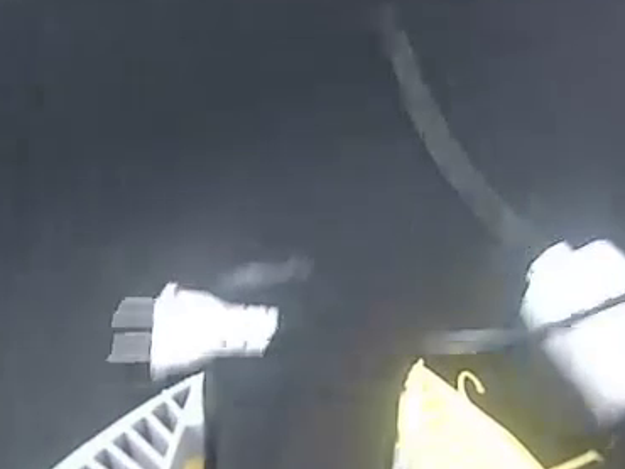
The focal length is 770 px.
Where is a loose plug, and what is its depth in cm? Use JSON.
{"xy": [196, 328], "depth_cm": 28.6}
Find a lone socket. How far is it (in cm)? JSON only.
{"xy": [610, 324], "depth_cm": 27.5}
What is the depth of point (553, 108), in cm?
33.4
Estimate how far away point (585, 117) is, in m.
0.33
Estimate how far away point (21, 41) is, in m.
0.39
